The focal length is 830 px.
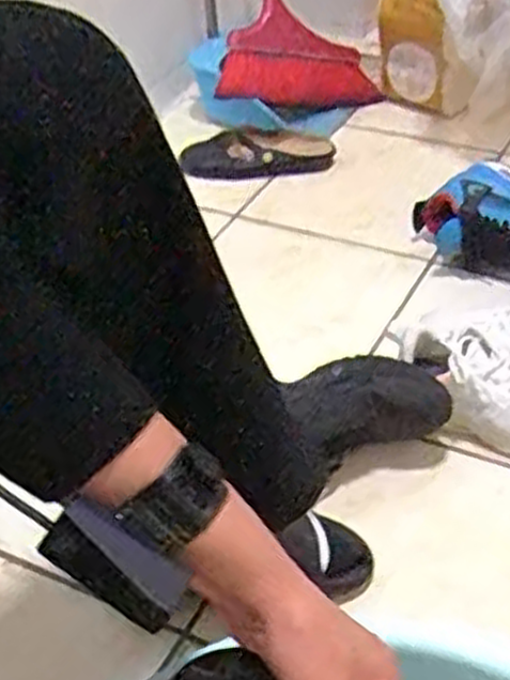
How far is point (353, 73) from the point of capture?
57.54 inches

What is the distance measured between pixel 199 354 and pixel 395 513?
0.414m

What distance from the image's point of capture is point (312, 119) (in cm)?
141.2

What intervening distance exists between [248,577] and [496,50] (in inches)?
39.73

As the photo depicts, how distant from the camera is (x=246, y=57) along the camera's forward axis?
140.5cm

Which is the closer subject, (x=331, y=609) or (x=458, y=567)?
(x=331, y=609)

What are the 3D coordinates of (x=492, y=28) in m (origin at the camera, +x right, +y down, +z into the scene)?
(0.335, -0.436, 1.192)

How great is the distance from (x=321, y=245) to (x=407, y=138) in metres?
0.288

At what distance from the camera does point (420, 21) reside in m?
1.329

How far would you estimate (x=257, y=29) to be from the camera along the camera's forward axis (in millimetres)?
1407

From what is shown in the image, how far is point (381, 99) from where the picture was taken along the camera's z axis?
143.4cm

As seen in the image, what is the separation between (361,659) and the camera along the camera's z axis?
425 millimetres

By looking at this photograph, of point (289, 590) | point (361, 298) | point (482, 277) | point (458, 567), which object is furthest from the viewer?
point (361, 298)

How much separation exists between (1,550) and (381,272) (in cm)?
61.8

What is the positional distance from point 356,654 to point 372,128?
3.624 ft

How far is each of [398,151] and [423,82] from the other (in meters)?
0.161

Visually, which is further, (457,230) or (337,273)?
(337,273)

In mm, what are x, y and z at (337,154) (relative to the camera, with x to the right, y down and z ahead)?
(133, -292, 1350)

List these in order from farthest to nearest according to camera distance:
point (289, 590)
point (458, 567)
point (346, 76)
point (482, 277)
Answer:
1. point (346, 76)
2. point (482, 277)
3. point (458, 567)
4. point (289, 590)

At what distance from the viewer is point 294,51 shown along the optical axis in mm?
1438

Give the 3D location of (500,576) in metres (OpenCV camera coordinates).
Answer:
(0.242, 0.232, 0.786)

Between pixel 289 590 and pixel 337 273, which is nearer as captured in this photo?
pixel 289 590

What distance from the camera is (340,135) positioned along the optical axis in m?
1.390
